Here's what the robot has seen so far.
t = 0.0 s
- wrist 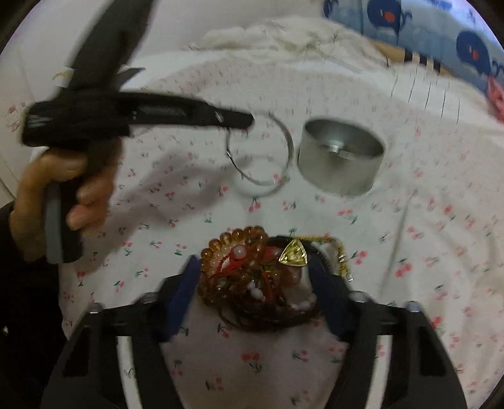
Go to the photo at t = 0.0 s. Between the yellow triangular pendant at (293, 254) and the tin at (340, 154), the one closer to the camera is the yellow triangular pendant.
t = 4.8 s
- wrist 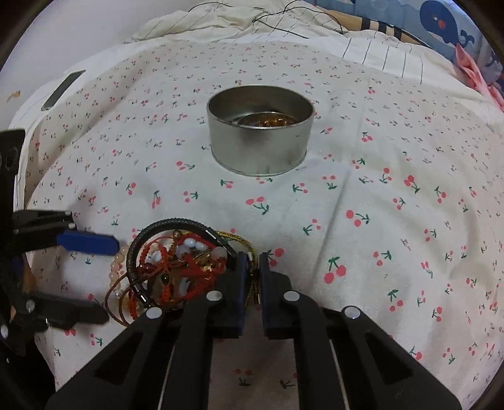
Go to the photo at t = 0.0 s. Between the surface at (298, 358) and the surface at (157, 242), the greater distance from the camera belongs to the surface at (157, 242).
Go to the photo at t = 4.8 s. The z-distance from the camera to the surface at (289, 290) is 8.4 cm.
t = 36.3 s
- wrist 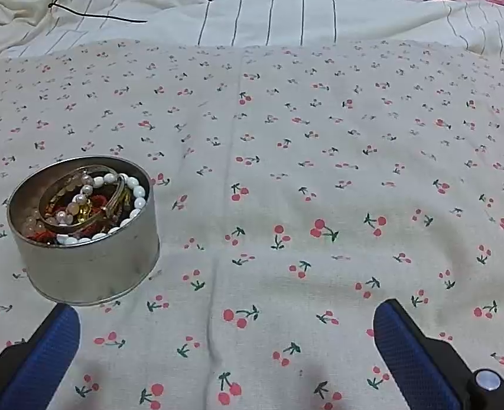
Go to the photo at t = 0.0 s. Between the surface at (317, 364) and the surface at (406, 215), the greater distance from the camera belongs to the surface at (406, 215).
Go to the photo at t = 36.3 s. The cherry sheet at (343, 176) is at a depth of 27.1 cm.
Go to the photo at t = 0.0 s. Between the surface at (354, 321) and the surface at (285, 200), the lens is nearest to the surface at (354, 321).
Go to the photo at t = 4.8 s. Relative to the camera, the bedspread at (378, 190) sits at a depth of 13.0 cm.
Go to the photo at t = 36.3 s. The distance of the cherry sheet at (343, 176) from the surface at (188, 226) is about 12.1 cm.
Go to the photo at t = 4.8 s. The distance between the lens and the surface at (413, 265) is 9.9 cm.
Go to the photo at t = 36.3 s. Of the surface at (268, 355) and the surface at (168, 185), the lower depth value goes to the surface at (268, 355).
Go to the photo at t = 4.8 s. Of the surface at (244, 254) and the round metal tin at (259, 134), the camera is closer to the surface at (244, 254).
